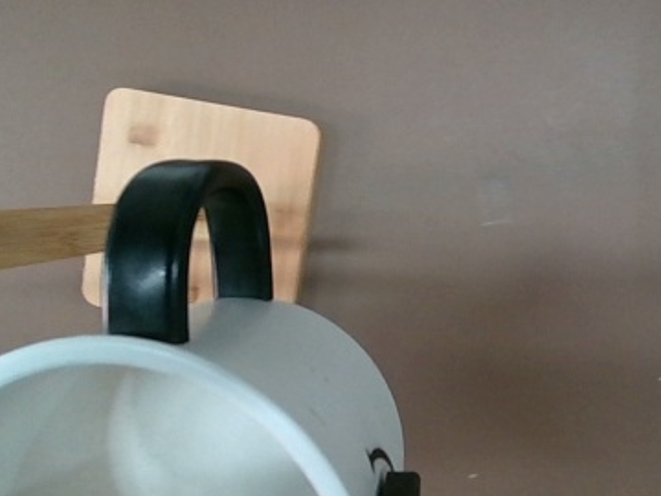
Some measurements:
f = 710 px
Where in the image can you see the white cup? If it isn't there, say "missing".
x=105, y=493

Do you have the black handle in sight?
yes

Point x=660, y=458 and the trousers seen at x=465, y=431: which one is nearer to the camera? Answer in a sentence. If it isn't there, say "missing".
missing

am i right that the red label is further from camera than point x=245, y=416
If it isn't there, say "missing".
missing

is the camera less than 8 in away from point x=544, y=401
no

